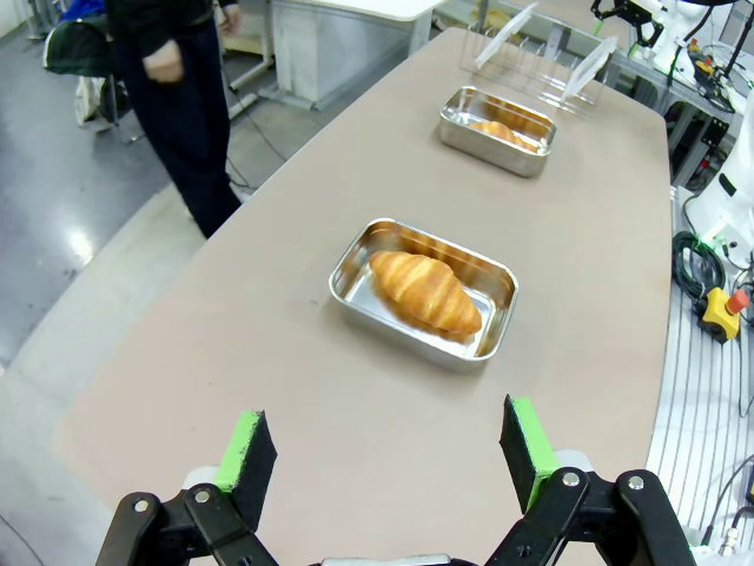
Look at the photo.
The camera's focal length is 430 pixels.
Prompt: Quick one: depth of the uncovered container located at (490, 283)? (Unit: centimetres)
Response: ~47.8cm

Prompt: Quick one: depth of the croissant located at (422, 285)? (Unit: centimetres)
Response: ~45.6cm

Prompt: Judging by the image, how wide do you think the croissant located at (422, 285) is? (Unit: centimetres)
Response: ~6.9cm

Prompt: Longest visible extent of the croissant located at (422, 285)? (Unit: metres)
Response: ~0.146m

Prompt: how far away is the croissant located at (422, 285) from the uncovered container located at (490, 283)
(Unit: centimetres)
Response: ~8.5cm

